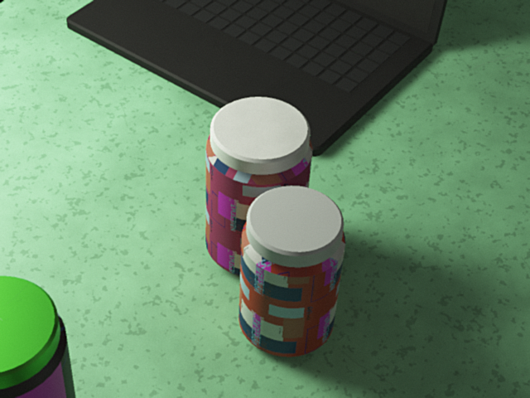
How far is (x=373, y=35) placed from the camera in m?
1.02

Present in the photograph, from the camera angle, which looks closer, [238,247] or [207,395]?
[207,395]

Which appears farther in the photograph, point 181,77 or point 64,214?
point 181,77

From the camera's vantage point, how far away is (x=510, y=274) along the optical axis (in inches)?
32.52

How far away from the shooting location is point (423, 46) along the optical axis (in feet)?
3.34

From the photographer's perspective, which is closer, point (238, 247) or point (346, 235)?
point (238, 247)

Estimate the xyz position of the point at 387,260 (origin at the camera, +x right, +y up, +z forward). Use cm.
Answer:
(9.8, -5.0, 83.0)

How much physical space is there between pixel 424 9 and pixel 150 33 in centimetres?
26.9

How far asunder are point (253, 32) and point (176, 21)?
0.08m

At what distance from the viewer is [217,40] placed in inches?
39.74

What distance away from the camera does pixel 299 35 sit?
1.02m

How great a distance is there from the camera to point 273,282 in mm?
697

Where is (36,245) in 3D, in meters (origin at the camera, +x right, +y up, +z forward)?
(-0.183, -0.037, 0.826)

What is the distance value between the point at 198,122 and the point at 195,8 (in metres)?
0.16

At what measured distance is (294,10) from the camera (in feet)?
3.45

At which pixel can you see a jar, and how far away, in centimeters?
(291, 270), 68.9 centimeters

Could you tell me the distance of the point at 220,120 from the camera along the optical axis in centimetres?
74.9

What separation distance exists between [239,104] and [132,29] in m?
0.29
